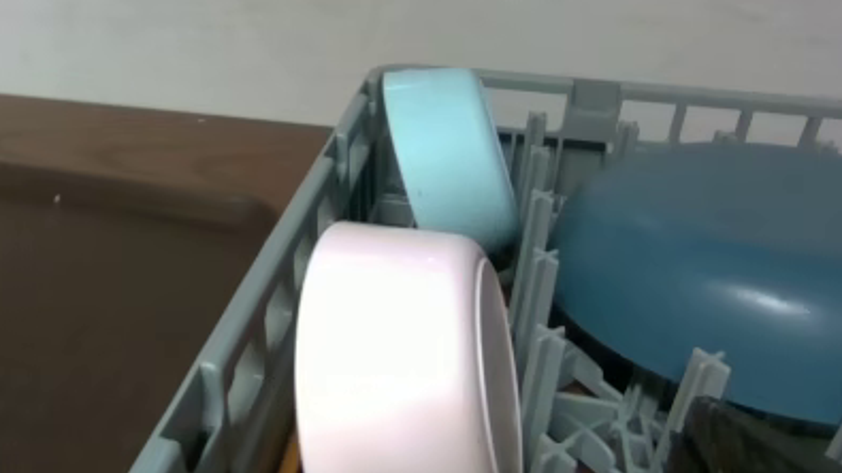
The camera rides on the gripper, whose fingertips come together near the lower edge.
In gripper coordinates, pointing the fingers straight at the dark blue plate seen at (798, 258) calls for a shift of 17.8 centimeters right and 5.2 centimeters down.
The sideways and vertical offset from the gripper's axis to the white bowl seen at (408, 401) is 2.3 centimeters right and 5.3 centimeters down.
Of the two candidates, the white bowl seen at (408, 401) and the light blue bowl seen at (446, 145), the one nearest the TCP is the white bowl.
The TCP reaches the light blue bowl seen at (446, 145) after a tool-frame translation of 6.0 centimeters right, 4.0 centimeters down and 24.6 centimeters forward.
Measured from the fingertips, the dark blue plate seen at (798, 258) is 24.1 centimeters away.
